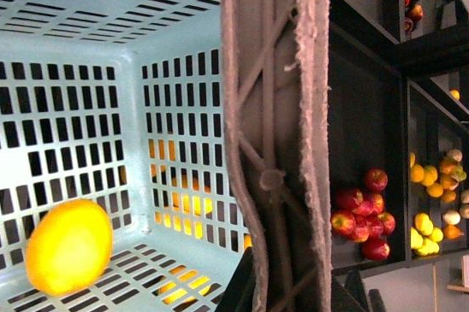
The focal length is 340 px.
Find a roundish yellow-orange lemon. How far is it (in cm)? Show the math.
Location: (69, 246)
Opposite edges: (38, 223), (101, 273)
Size in the image = √((101 - 38)² + (273 - 223)²) = 80 px
Real size ≈ 6.5 cm
Depth = focal length · real size / size in the image = 340 · 6.5 / 80 = 27.6 cm
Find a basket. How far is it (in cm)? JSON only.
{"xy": [46, 103], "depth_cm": 28.7}
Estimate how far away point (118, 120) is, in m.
0.335
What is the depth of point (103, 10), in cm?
22.3
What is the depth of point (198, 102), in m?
0.290
